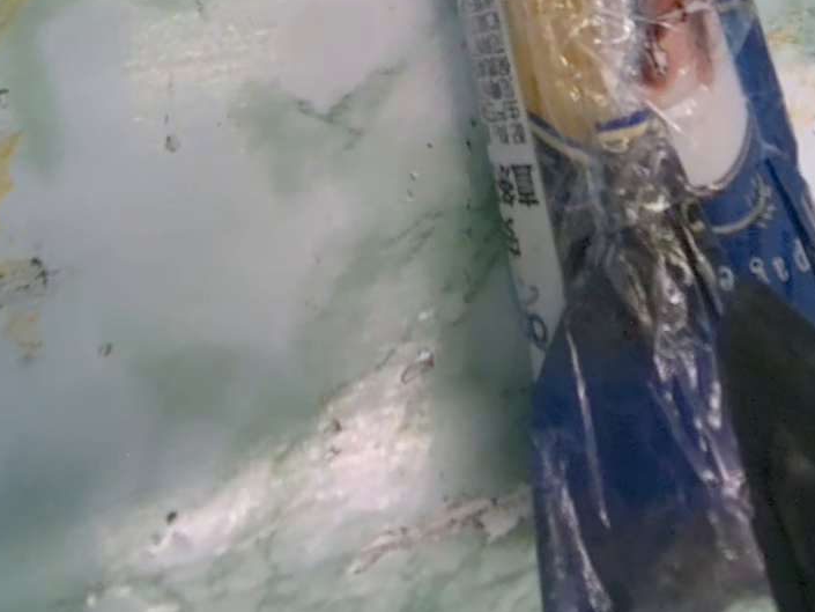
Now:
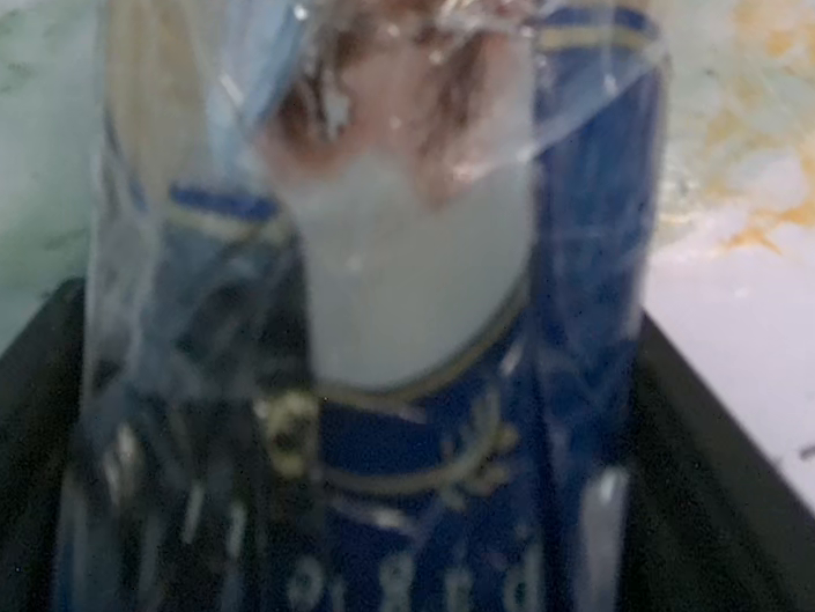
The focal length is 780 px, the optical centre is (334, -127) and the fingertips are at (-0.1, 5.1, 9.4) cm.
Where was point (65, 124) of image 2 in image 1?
[385, 162]
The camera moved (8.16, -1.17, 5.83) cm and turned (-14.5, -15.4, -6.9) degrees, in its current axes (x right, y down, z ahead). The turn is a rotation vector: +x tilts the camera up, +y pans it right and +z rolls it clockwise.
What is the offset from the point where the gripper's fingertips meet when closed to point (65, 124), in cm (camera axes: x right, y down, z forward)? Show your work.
Match in image 1: (385, 162)
Lens distortion: small
With the camera's turn undone = (385, 162) rotated by (14.5, 15.4, 6.9) degrees = (571, -23)
Parallax in x = 571 − 65 = 506 px
Pixels from centre = 571 − 334 = 237 px
Depth = (focal length × move right − pixels from centre × move ahead) ÷ parallax = (780 × 8.16 − 237 × 5.83) ÷ 506 = (6364.8 − 1381.71) ÷ 506 = 4983.09 ÷ 506 = 9.8 cm
Right of the camera ≈ -3.4 cm
Down from the camera ≈ 3.0 cm
From the fingertips = (right, down, depth) − fingertips = (-3.4, 3.0, 9.8) − (-0.1, 5.1, 9.4) = (-3.3, -2.1, 0.4) cm
Between the fingers? maybe
